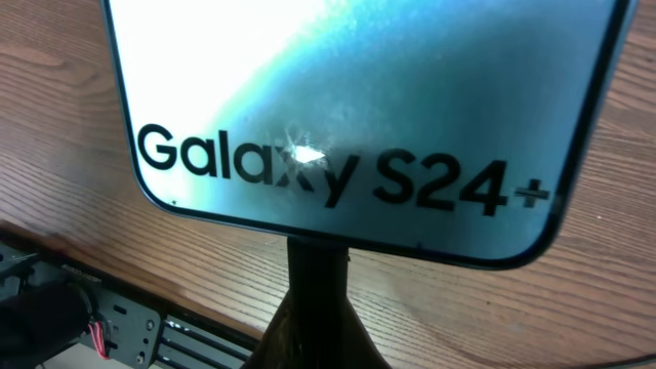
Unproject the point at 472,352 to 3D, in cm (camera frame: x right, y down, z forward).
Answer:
(13.5, 15.5, 30.2)

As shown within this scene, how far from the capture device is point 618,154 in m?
0.266

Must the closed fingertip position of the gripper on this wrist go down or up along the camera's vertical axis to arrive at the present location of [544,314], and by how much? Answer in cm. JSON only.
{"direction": "down", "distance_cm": 8.0}

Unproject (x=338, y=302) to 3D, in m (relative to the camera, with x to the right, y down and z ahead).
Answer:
(0.003, 0.026, 0.073)

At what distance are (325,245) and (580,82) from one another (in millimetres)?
46

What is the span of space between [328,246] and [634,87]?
1.066ft

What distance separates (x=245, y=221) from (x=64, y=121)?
0.397m

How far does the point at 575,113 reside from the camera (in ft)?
0.149

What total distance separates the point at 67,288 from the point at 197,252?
12.7 centimetres

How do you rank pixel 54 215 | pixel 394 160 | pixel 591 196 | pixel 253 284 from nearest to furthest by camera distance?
pixel 394 160
pixel 591 196
pixel 253 284
pixel 54 215

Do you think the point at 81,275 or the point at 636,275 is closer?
the point at 636,275

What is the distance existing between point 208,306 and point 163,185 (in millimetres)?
321

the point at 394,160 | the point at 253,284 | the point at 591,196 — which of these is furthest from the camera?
the point at 253,284

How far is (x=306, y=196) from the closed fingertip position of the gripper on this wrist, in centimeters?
4.9

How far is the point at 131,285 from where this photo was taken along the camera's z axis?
0.358 meters

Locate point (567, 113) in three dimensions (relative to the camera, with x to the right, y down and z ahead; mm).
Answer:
(34, -10, 46)

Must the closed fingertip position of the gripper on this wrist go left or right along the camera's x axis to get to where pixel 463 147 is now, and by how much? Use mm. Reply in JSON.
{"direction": "right", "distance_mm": 21}

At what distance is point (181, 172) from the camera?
6.3cm

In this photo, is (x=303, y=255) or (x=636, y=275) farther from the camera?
(x=636, y=275)

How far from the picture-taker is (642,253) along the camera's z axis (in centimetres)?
27.0

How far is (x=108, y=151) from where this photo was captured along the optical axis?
0.345m

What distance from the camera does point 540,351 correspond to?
292mm

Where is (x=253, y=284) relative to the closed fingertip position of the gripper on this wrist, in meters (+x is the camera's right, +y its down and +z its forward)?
(-0.071, 0.067, 0.238)

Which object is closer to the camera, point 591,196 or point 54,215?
point 591,196

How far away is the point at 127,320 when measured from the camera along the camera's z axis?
33.2 centimetres

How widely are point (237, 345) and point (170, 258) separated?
112 mm

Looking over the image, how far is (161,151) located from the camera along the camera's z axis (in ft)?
0.204
